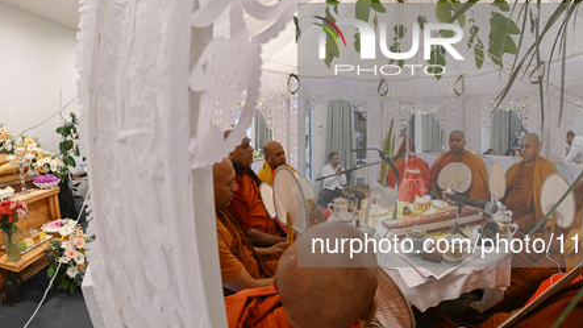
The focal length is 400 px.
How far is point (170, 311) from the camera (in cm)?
71.0
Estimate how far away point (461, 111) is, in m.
0.882
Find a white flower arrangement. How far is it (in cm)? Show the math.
Position in the image: (69, 254)
Edge pixels: (67, 289), (70, 219)
Size in pixels = √((70 - 67)² + (289 - 219)²) = 70 px
Actual size ≈ 45.7 cm
Depth = focal length × actual size / size in pixels = 400 × 45.7 / 70 = 261.1 cm
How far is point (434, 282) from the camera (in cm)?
164.8
